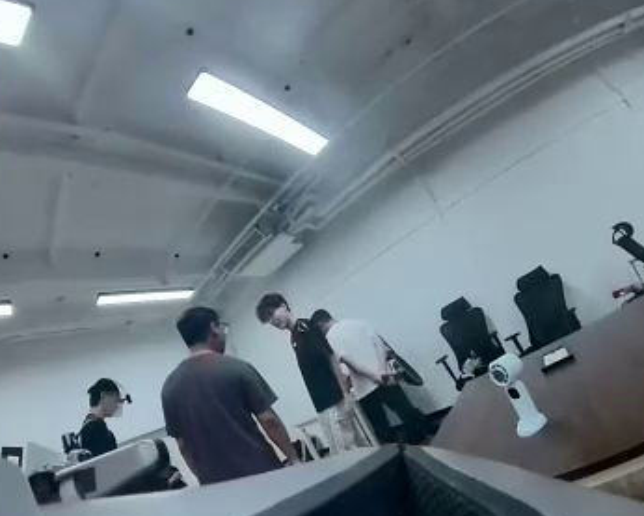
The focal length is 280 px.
Input: How far is the fan near (514, 395) from me, looking through this camera? Measure in m. Number only.
Output: 0.46
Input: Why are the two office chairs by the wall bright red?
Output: The two office chairs by the wall are actually black, not red.
Input: Can you measure the fan near (514, 395) to the spot at pixel (168, 390)? Measure in m. Number only.
Output: 1.47
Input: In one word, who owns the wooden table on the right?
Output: Unknown
Input: Find the depth of the spot at pixel (417, 81). Measure in m. Number only.
Output: 2.98
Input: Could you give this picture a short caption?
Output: People standing in a bright office
